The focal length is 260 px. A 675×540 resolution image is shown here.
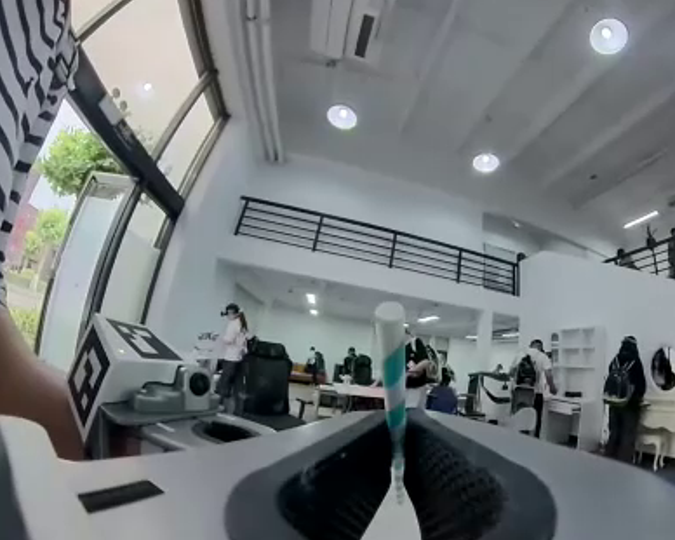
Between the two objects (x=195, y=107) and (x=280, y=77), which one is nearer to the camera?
(x=195, y=107)

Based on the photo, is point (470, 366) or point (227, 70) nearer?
point (227, 70)

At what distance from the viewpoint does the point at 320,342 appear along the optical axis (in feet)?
23.66

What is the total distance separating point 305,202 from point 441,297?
3309mm

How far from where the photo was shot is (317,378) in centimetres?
703.8

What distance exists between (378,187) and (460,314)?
11.189 feet

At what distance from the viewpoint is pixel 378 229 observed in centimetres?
518.4

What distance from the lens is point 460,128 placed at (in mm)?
4879

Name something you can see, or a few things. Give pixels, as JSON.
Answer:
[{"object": "straw", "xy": [388, 366]}]

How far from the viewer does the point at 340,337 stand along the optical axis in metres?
7.26

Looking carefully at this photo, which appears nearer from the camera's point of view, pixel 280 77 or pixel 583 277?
pixel 583 277

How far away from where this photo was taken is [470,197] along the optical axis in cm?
541.6

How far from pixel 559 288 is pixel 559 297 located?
180 mm

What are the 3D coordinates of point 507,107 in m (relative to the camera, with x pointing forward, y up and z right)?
(4.055, 3.357, 3.200)

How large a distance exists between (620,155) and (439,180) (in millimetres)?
4397

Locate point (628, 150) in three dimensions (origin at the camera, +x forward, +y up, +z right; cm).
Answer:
(324.1, 280.4, 611.4)

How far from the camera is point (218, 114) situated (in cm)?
408.7

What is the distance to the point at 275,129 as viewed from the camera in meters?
4.65
